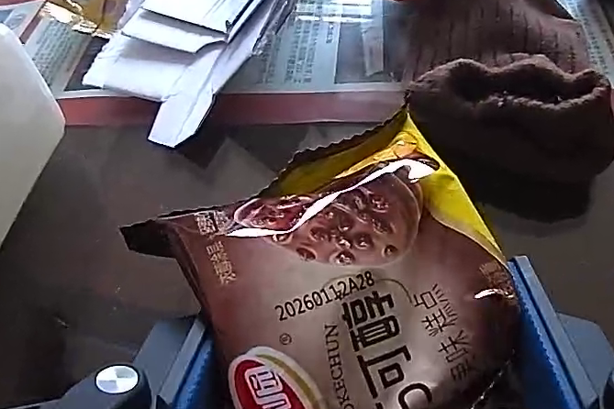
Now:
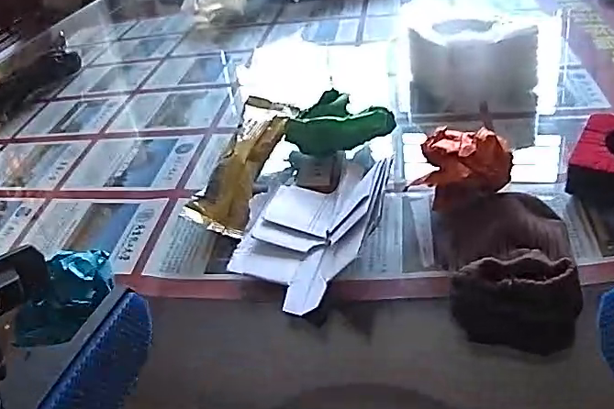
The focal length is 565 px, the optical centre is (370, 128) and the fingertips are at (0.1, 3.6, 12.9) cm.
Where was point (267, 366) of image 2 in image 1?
[123, 225]
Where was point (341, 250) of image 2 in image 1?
[241, 45]
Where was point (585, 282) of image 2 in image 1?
out of view
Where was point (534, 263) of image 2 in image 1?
[540, 74]
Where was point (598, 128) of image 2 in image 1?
out of view
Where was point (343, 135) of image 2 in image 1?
out of view
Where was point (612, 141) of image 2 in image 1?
out of view
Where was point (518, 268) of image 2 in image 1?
[514, 81]
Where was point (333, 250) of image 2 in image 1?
[232, 48]
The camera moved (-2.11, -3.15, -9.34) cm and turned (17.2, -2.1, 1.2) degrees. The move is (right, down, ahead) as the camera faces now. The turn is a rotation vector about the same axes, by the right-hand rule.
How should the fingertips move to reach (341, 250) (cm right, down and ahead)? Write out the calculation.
Same point in image 1: (241, 45)
Lens distortion: small
Without the rotation = (241, 45) rotated by (-17.2, 2.1, -1.2) degrees = (263, 218)
Disparity in x = 263 − 341 = -78 px
Pixels from centre = 263 − 370 = -107 px
Depth = (focal length × move right − pixels from centre × move ahead) ÷ disparity = (565 × (-2.11) − (-107) × (-9.34)) ÷ (-78) = (-1192.15 − 999.38) ÷ (-78) = -2191.53 ÷ (-78) = 28.1 cm
Right of the camera = (x − centre x) × depth ÷ focal length = (341 − 370) × 28.1 ÷ 565 = -1.4 cm
Down from the camera = (y − centre y) × depth ÷ focal length = (250 − 128) × 28.1 ÷ 565 = 6.1 cm
From the fingertips = (right, down, depth) − fingertips = (-1.4, 6.1, 28.1) − (0.1, 3.6, 12.9) = (-1.5, 2.5, 15.2) cm
Between the fingers? no
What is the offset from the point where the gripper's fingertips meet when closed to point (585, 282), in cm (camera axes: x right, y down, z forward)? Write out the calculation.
Same point in image 1: out of view, so can't triangulate
Estimated depth ≈ 25.7 cm
Right of the camera ≈ 10.6 cm
Down from the camera ≈ 7.6 cm
From the fingertips = (right, down, depth) − fingertips = (10.6, 7.6, 25.7) − (0.1, 3.6, 12.9) = (10.5, 4.0, 12.8) cm
Between the fingers? no
